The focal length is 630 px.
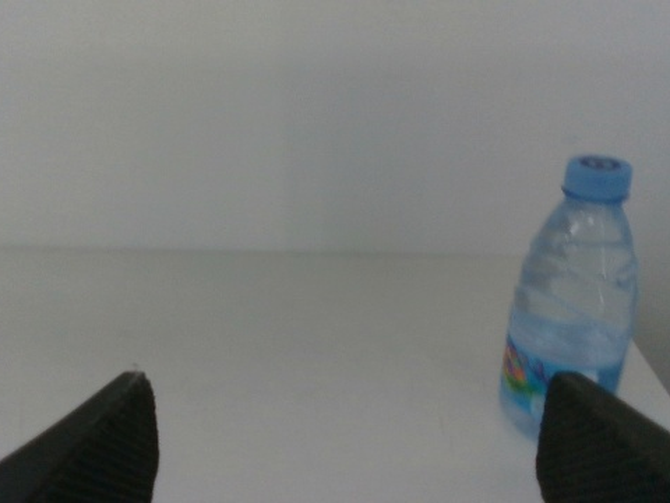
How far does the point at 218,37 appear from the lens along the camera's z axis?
0.528 metres

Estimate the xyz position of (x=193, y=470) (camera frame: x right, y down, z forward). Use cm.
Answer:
(-8.0, 12.3, 35.5)

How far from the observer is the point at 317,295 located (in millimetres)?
539

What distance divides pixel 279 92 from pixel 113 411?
18.84 inches

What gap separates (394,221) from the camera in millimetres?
599

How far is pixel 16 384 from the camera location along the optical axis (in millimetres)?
419

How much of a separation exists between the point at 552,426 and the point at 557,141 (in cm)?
48.9

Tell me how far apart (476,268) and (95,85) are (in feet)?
1.246

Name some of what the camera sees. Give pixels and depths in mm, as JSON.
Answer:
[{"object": "bottle", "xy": [570, 299], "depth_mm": 338}]

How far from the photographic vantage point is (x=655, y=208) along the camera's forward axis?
1.910 feet

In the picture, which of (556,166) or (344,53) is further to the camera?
(556,166)

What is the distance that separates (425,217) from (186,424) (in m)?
0.305

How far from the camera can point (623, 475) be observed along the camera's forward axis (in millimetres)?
91

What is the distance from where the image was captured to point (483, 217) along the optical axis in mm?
594

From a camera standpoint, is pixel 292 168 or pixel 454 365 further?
pixel 292 168

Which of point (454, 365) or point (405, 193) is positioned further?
point (405, 193)

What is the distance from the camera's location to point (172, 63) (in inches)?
21.20

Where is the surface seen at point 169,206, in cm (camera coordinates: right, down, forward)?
(-15.8, -4.3, 59.9)
